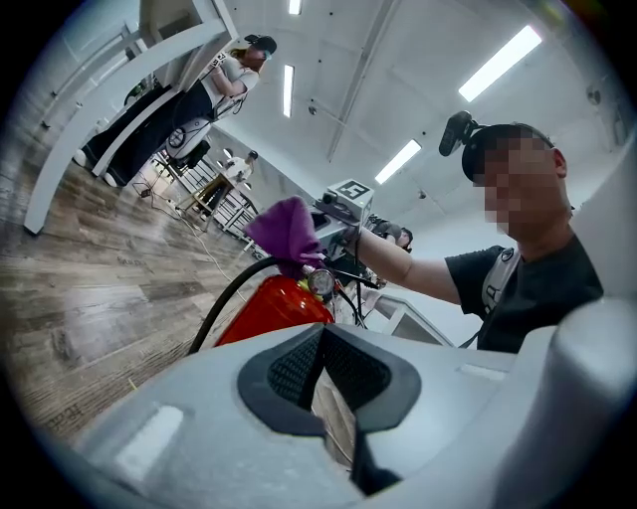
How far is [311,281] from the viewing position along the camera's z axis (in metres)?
0.201

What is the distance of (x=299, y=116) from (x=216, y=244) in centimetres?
375.2

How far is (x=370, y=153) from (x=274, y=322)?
3.812 meters

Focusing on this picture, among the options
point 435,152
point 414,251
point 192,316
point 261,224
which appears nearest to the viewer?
point 261,224

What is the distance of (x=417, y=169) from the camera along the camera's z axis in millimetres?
2425

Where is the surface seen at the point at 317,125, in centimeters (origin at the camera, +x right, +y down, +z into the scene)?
(-8.1, -314.3, 312.3)

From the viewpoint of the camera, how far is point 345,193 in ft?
0.878

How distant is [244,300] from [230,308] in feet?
0.846

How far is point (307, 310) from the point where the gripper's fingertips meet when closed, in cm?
7.5

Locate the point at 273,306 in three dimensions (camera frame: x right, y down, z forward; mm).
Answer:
(-57, 68, 173)

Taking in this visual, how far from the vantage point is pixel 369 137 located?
267.5 cm

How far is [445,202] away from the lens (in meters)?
2.397

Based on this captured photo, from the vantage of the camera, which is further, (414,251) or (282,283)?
(414,251)

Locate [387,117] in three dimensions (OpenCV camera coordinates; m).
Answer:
(1.238, -2.455, 2.083)

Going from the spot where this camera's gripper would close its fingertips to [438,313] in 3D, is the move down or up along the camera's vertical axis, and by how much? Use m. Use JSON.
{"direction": "down", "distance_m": 0.749}

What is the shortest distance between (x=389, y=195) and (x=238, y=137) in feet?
15.841

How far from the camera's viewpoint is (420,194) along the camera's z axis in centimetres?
242.7

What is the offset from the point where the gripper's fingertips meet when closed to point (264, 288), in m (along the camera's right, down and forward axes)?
(-0.082, -0.003, 0.078)

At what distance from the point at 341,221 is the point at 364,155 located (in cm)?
375.2

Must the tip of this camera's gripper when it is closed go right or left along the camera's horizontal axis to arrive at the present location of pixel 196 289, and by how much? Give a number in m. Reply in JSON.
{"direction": "left", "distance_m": 0.658}

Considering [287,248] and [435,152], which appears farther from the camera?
[435,152]

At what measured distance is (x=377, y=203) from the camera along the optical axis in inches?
156.08

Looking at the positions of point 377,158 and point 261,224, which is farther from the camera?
point 377,158

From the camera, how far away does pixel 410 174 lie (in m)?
2.620

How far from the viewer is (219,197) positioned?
1.789 metres

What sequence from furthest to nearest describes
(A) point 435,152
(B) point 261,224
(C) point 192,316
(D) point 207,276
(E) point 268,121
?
(E) point 268,121 > (A) point 435,152 > (D) point 207,276 > (C) point 192,316 > (B) point 261,224

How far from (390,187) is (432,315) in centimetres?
288.1
